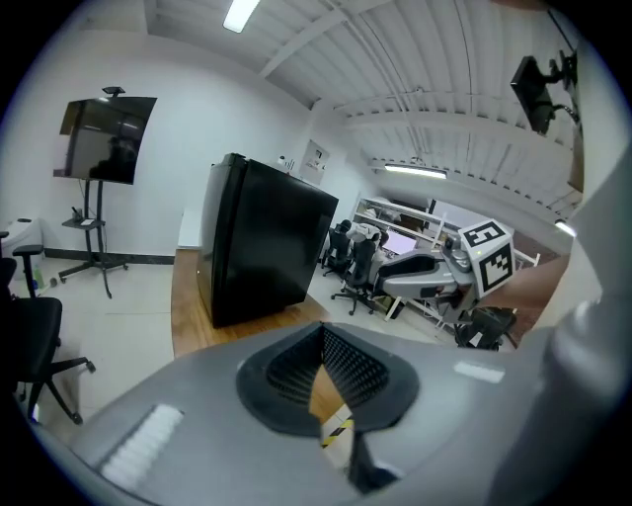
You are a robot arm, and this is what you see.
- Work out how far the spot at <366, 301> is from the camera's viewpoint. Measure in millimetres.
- around 2107 millimetres
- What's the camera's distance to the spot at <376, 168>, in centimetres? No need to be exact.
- around 345 centimetres
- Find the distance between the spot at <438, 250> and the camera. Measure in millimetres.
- around 213 millimetres
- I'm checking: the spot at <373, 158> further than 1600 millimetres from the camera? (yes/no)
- yes
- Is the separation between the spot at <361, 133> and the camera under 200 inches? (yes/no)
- yes
